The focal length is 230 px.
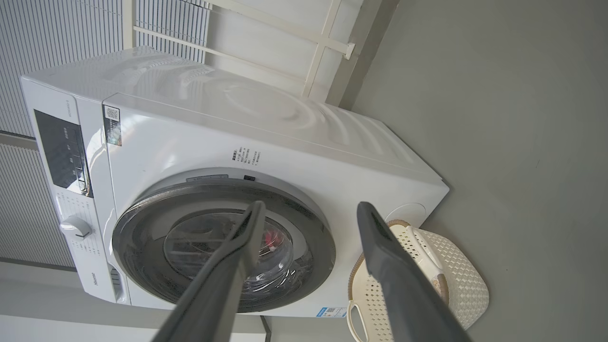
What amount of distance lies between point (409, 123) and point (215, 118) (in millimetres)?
622

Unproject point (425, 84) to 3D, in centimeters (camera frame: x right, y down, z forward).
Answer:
(38.6, -33.0, 72.9)

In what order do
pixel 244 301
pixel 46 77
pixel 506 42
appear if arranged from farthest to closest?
pixel 244 301 > pixel 506 42 > pixel 46 77

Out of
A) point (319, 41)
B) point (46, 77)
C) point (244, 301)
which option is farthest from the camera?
point (319, 41)

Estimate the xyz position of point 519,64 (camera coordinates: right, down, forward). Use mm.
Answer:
(450, -260, 464)

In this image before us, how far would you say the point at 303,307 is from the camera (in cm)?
78.3

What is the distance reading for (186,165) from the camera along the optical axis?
1.399 ft

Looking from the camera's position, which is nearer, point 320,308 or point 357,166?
point 357,166

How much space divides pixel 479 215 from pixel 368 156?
0.878 ft

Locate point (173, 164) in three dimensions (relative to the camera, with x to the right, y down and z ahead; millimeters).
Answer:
(-234, -45, 422)

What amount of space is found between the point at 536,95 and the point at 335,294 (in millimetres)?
703

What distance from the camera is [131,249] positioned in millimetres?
473

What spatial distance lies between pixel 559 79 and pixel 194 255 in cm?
84.7

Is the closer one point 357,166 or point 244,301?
point 357,166

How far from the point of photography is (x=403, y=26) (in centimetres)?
90.8

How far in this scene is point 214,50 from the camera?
1.175 metres

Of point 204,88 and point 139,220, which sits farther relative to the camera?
point 204,88

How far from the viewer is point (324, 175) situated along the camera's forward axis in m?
0.474

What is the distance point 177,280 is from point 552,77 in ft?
3.011

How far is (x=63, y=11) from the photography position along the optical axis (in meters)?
0.975

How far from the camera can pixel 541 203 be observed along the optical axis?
393 mm

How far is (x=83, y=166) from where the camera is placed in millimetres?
407

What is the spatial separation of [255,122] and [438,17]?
28.03 inches
